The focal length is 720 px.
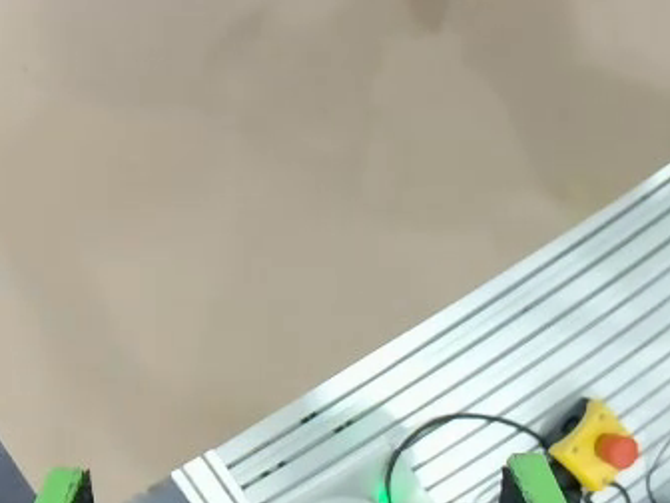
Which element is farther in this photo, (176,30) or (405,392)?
(405,392)

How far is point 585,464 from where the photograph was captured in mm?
745

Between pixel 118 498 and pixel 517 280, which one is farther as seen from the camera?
pixel 517 280

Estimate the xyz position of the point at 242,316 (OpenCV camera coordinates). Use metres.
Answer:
(-0.084, 0.059, 0.653)

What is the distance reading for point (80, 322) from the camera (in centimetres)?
64.6

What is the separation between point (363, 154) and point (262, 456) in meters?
0.371

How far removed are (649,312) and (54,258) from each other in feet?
2.179

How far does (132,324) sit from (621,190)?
0.480 m

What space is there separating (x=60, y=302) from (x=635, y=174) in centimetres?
56.2

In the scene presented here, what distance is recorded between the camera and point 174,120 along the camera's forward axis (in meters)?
0.640

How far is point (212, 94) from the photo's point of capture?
0.641 m

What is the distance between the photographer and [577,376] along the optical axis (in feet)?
2.666

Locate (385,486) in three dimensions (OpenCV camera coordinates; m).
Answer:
(0.059, 0.262, 0.784)

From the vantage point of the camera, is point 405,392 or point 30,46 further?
point 405,392

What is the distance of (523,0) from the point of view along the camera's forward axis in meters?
0.648

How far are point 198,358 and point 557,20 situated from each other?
0.466 metres

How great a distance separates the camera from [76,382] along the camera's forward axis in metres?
0.649

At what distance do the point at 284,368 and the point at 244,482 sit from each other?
223 millimetres

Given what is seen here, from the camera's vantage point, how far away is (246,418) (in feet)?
2.157

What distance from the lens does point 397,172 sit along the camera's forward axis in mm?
652

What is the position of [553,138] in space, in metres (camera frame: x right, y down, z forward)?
(0.206, -0.106, 0.656)
